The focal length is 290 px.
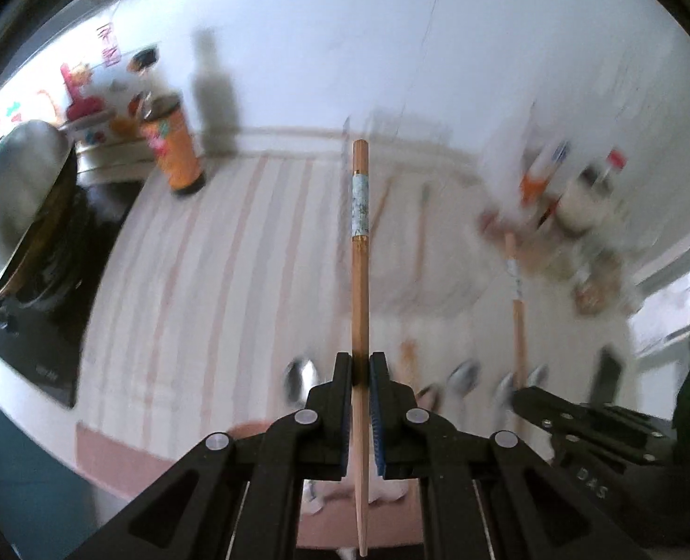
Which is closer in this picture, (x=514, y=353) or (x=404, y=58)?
(x=404, y=58)

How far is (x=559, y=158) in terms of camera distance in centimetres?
32.5

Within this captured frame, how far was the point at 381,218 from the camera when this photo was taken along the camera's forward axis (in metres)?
0.41

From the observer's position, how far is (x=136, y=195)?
398 mm

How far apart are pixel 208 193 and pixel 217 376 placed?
282mm

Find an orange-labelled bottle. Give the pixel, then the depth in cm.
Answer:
(176, 155), 32.7 cm

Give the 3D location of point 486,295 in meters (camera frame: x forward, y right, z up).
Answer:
(0.375, 0.202, -0.022)

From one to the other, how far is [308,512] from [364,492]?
0.643ft

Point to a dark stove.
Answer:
(59,338)

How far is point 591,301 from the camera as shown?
0.38 meters

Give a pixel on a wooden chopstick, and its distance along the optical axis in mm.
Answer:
[359,258], 128 mm

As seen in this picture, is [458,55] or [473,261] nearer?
[458,55]

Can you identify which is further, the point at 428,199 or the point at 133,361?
the point at 428,199

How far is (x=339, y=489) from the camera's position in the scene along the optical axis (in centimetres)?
25.6

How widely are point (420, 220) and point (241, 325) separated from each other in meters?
0.29

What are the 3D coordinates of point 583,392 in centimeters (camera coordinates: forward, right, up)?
(31.8, 38.5, -18.2)

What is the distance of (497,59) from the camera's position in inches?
10.31

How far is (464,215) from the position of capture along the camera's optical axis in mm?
432

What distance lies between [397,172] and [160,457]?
548 millimetres

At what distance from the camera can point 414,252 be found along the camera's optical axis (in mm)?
391
